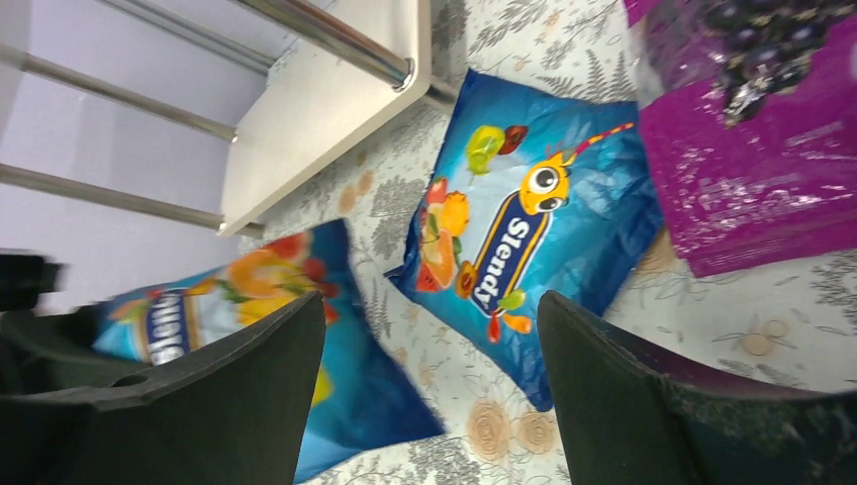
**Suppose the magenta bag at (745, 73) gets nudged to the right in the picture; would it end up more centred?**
no

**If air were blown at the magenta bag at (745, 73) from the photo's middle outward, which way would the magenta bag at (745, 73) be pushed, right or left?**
right

